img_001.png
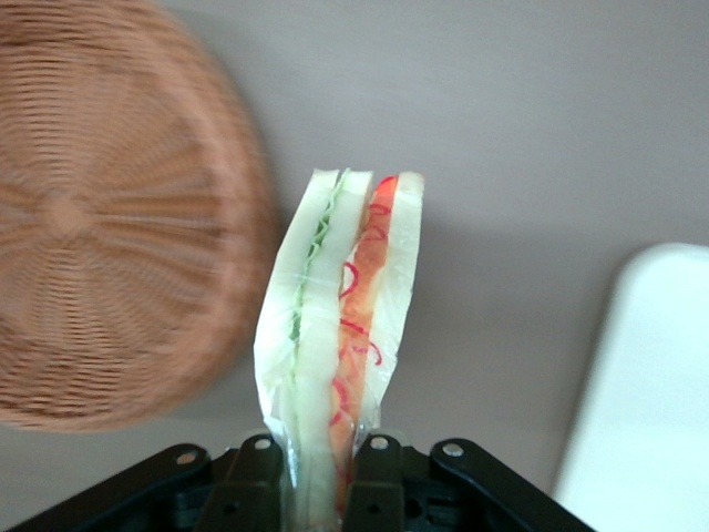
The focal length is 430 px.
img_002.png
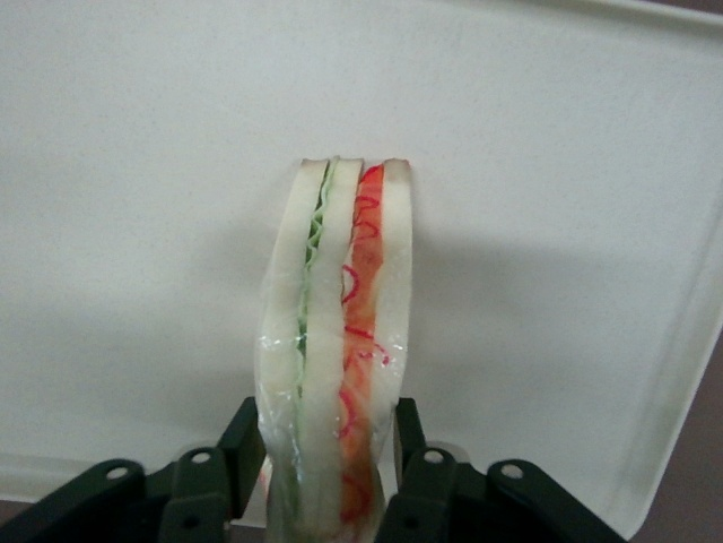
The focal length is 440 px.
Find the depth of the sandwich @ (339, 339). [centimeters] As far as I can tell, the sandwich @ (339, 339) is 13.6 centimeters from the camera.
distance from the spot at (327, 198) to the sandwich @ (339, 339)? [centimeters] The distance from the spot at (327, 198) to the sandwich @ (339, 339) is 5.4 centimeters.
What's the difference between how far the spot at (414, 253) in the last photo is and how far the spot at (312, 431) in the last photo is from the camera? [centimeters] The range offset of the spot at (414, 253) in the last photo beyond the spot at (312, 431) in the last photo is 6.6 centimeters.
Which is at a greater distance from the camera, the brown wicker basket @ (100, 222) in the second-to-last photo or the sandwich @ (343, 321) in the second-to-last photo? Comparing the brown wicker basket @ (100, 222) in the second-to-last photo with the sandwich @ (343, 321) in the second-to-last photo, the object at greater depth is the brown wicker basket.
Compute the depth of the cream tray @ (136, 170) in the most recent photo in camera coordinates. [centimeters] The cream tray @ (136, 170) in the most recent photo appears at a camera distance of 18.6 centimeters.
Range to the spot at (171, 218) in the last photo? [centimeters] The depth of the spot at (171, 218) in the last photo is 19.2 centimeters.
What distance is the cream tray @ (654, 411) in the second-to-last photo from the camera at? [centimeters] Seen from the camera, the cream tray @ (654, 411) in the second-to-last photo lies at a depth of 30.9 centimeters.
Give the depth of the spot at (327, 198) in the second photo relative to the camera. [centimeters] The distance between the camera and the spot at (327, 198) in the second photo comes out to 16.0 centimeters.
